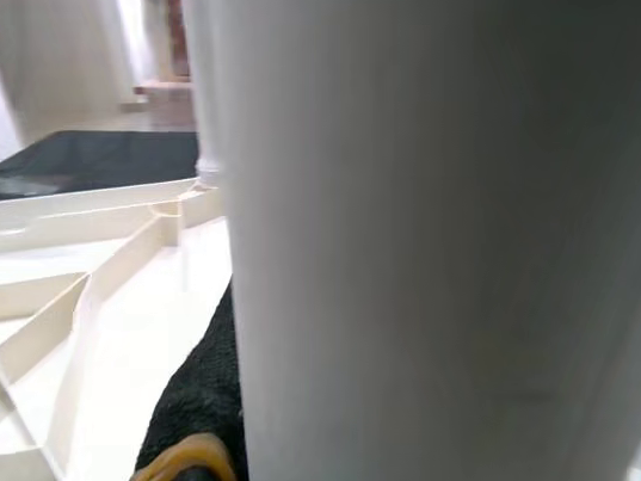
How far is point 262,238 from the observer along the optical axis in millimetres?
62

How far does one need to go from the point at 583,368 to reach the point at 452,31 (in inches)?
1.67

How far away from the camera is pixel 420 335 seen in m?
0.057

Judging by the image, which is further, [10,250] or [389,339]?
[10,250]

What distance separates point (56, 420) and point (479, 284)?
0.237 metres

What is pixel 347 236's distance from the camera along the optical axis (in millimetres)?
55

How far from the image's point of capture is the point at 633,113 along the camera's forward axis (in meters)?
0.048

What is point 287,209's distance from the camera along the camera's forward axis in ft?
0.188

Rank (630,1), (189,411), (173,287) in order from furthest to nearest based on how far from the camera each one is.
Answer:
(173,287), (189,411), (630,1)

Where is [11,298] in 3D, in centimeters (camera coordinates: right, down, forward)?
(-19.6, 3.7, 30.5)

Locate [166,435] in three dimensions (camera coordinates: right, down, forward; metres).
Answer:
(-0.020, 0.026, 0.064)

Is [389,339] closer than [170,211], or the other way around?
[389,339]

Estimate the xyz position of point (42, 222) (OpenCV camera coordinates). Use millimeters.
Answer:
(-209, -14, 360)

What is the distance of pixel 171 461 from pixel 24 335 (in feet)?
0.845

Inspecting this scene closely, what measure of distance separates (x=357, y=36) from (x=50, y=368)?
0.270 metres

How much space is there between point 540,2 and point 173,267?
1.022 ft

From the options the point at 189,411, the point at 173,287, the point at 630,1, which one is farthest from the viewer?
the point at 173,287

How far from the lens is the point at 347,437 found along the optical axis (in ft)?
0.217

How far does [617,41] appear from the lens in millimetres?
46

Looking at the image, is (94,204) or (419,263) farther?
(94,204)

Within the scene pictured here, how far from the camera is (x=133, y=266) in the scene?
326 mm

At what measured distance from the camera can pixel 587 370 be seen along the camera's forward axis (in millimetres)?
59
